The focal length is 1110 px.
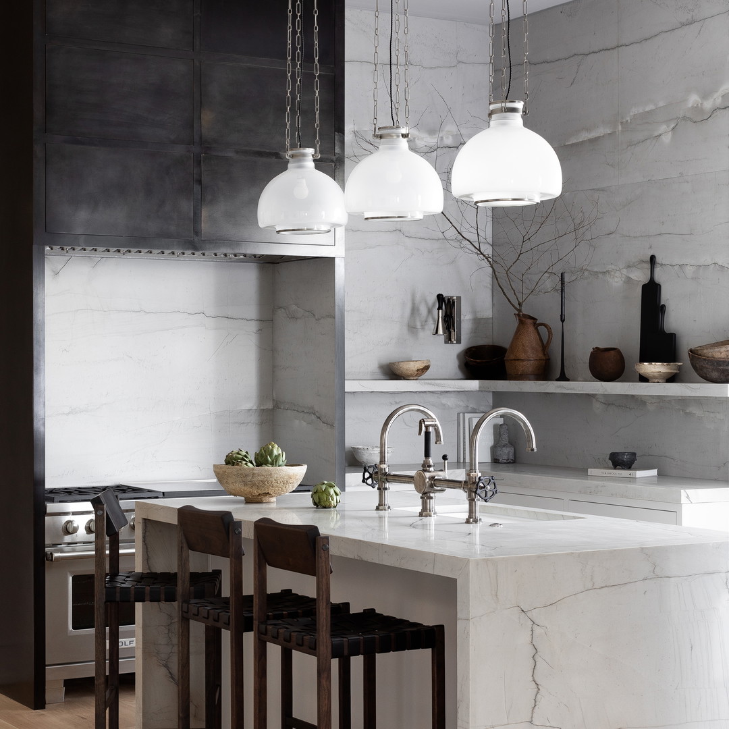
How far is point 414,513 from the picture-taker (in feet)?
12.0

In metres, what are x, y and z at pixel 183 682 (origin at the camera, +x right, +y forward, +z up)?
(-0.55, 3.39, -0.97)

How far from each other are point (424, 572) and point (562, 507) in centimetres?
259

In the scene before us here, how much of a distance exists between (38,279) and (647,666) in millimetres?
2906

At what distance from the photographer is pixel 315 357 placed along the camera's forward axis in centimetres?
525

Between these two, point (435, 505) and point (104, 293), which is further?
point (104, 293)

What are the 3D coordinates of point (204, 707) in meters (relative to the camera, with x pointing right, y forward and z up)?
(-0.60, 4.16, -1.29)

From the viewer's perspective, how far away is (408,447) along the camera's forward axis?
19.9 feet

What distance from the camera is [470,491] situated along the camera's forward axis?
323 centimetres

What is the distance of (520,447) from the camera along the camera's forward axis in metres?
6.23

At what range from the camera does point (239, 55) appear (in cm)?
488

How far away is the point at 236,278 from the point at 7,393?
127 centimetres

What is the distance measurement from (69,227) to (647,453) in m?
2.88

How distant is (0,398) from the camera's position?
4.90 metres

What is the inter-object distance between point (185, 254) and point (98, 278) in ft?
1.46

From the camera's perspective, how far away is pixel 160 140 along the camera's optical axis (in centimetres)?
471

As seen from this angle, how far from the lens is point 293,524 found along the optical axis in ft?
10.0

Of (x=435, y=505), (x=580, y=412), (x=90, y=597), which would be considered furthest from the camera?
(x=580, y=412)

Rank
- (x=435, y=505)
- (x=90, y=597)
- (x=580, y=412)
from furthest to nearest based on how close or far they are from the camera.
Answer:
(x=580, y=412) → (x=90, y=597) → (x=435, y=505)

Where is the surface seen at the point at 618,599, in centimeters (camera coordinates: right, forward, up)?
(63, 273, -58)

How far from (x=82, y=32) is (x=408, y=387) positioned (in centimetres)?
235

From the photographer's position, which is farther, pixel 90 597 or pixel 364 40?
pixel 364 40

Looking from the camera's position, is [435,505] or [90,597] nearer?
[435,505]
